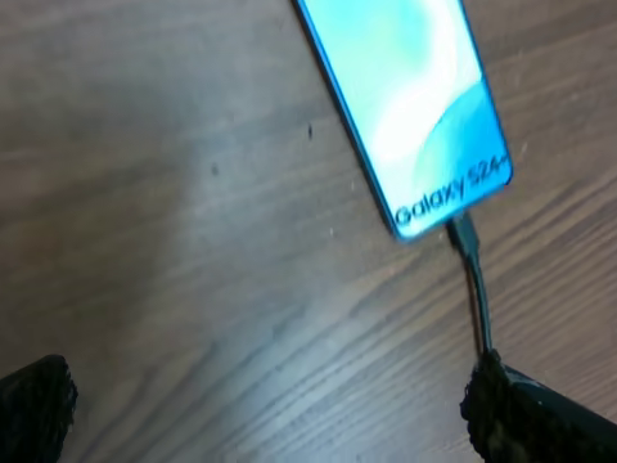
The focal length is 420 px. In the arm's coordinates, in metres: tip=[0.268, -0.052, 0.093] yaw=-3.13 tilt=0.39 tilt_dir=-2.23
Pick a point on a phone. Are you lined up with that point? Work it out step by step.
Phone: pixel (393, 44)
Spot straight below the gripper: (221, 271)
Offset right in the image: about 0.078 m
Offset up in the image: about 0.103 m
Image right, in the arm's axes = (cos(yaw), sin(yaw)) = (cos(-3.13), sin(-3.13)) = (-1.000, -0.012)
Image up, in the arm's axes = (-sin(yaw), cos(yaw)) = (0.012, -1.000)
Move = offset right * image right + offset up * image up = 0.078 * (-1.000, -0.012) + 0.103 * (0.012, -1.000) = (-0.077, -0.104) m
Goal = tip + move = (0.268, -0.052) + (-0.077, -0.104) = (0.191, -0.156) m
Length of the move = sqrt((-0.077)^2 + (-0.104)^2) = 0.129 m
Lined up (within 0.02 m)? 0.129 >= 0.02, so no
